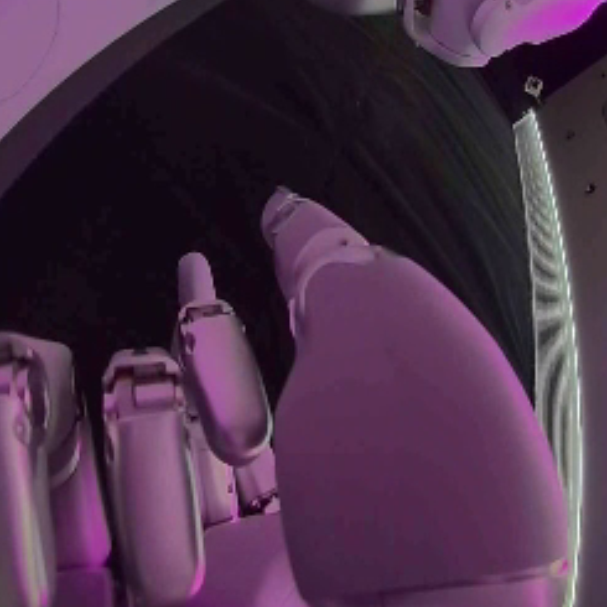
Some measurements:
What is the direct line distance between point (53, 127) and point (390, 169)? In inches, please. About 43 in.
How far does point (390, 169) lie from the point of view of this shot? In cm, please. About 114 cm.
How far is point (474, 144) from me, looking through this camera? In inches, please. About 70 in.
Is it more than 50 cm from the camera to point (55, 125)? No.
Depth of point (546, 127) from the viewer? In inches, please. About 91 in.
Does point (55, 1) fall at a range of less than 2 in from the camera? No.
